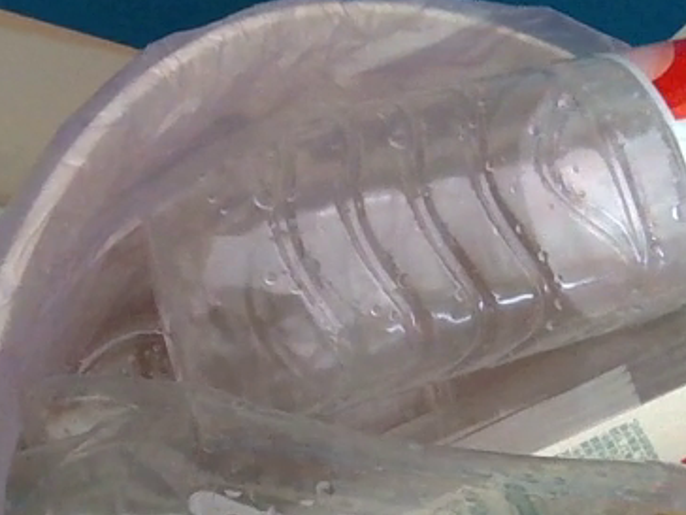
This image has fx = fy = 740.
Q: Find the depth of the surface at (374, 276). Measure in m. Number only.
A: 0.137
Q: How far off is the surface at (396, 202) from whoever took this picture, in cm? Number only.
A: 14.6
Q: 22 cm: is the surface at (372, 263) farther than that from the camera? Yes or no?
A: No
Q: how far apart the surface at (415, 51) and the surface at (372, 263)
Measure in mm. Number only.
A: 70
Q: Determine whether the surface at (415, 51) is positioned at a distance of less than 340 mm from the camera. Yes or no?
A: Yes
